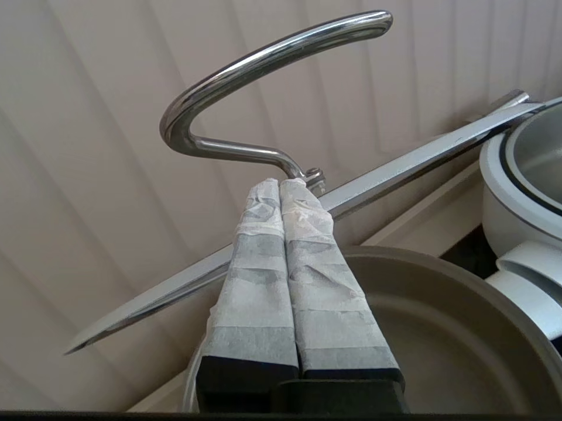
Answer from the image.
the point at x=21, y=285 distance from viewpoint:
33.5 centimeters.
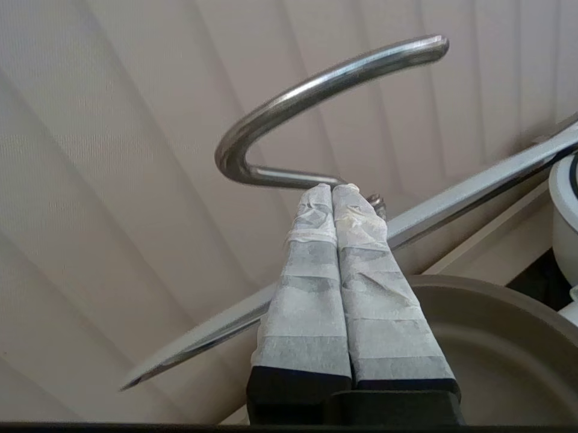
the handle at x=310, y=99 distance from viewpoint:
14.2 centimeters.
